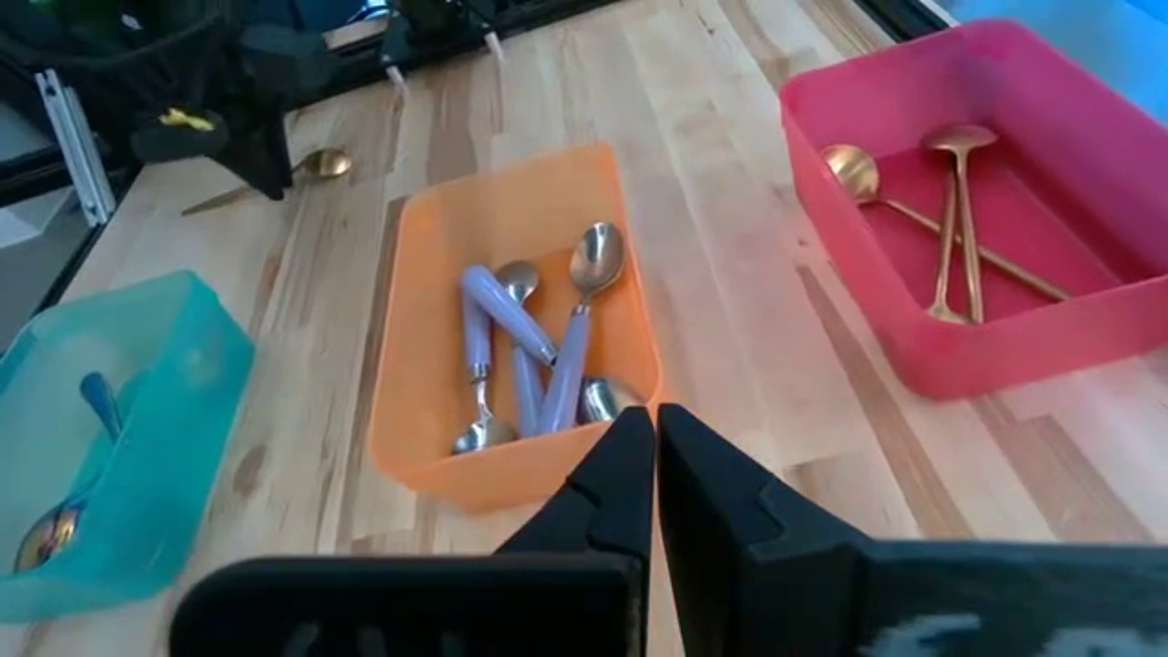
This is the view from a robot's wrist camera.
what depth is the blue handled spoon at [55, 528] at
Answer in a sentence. That's 330 mm.
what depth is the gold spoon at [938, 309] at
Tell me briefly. Around 284 mm.
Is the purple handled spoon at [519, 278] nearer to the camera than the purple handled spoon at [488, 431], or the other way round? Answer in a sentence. That would be the purple handled spoon at [488, 431].
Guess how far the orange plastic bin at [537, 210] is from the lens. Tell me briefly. Depth: 365 mm.
